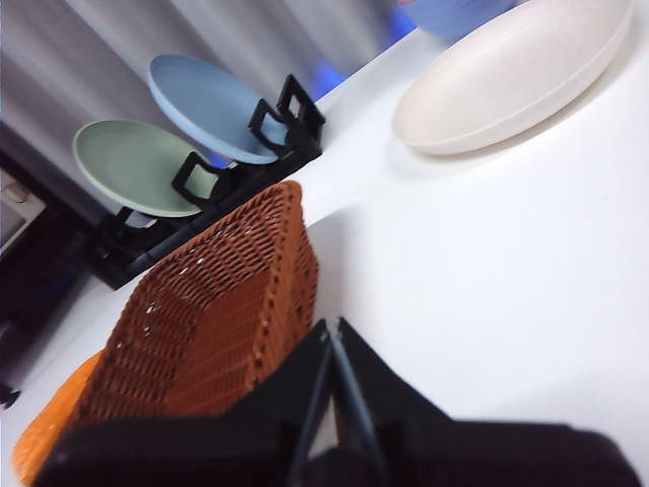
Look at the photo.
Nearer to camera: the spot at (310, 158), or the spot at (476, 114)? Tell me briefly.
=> Looks like the spot at (476, 114).
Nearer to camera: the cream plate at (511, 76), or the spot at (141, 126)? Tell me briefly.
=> Looks like the cream plate at (511, 76).
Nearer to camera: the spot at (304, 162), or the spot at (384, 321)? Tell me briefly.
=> Looks like the spot at (384, 321).
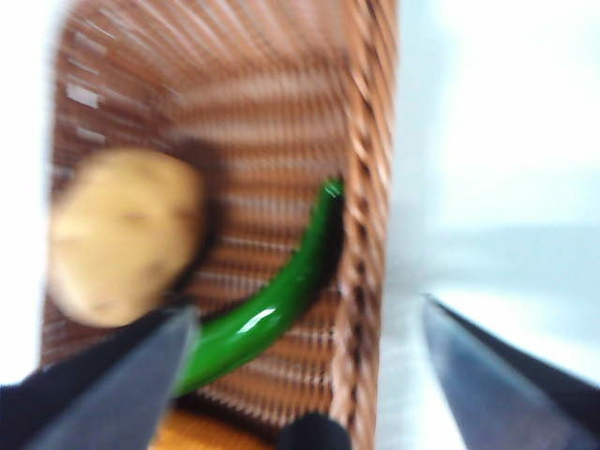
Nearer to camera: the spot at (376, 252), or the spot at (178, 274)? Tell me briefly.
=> Looks like the spot at (376, 252).
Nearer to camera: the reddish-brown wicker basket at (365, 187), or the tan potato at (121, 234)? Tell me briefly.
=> Looks like the reddish-brown wicker basket.
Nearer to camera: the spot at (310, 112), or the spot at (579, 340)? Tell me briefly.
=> Looks like the spot at (579, 340).
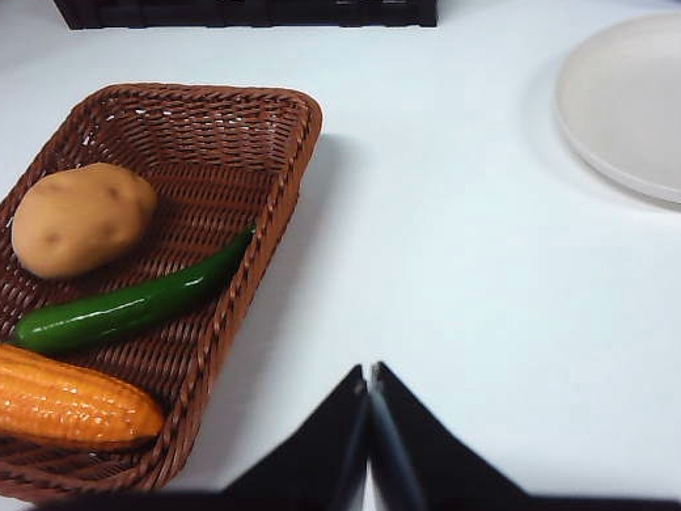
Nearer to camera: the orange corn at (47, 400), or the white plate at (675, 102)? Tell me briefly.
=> Looks like the orange corn.
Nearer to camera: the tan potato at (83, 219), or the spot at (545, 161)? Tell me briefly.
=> Looks like the tan potato at (83, 219).
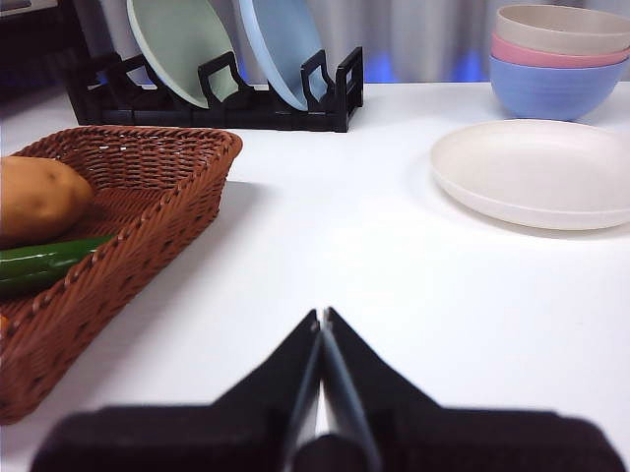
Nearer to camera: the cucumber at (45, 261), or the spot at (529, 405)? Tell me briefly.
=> Looks like the spot at (529, 405).
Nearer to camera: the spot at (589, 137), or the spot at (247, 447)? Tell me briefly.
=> Looks like the spot at (247, 447).
